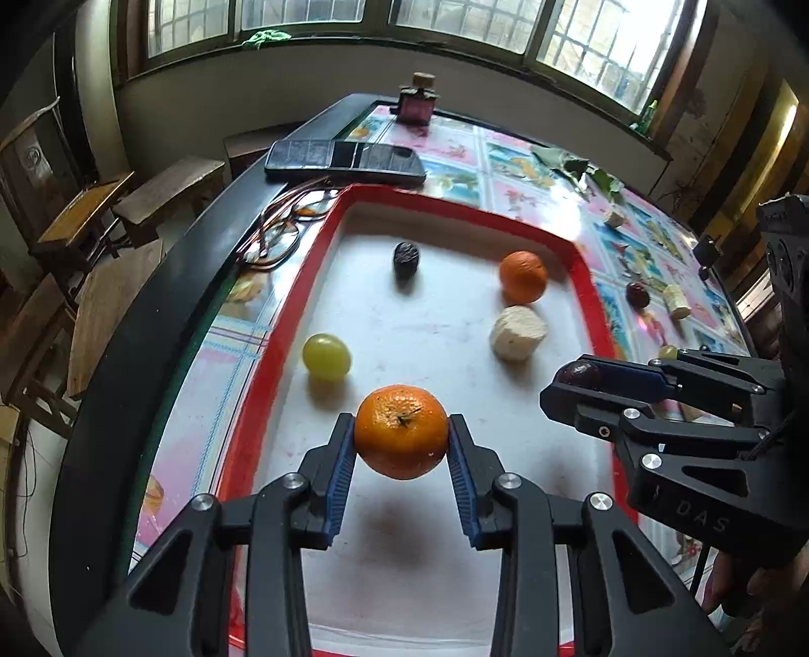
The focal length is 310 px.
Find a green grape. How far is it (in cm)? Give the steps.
Location: (327, 357)
Endpoints: (302, 350), (351, 363)
Size in pixels = sqrt((351 - 302)^2 + (363 - 350)^2) = 51 px
Physical size: about 2.5 cm
Distance from the camera = focal length * physical size / size in pixels = 310 * 2.5 / 51 = 15.2 cm
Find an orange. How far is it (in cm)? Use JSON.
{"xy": [400, 427], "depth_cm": 9.9}
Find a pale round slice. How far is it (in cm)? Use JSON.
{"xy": [518, 331], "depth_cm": 17.2}
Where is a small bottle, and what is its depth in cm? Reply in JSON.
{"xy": [417, 101], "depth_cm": 37.0}
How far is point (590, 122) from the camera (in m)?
0.840
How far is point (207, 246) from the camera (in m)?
0.195
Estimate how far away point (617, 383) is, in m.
0.129
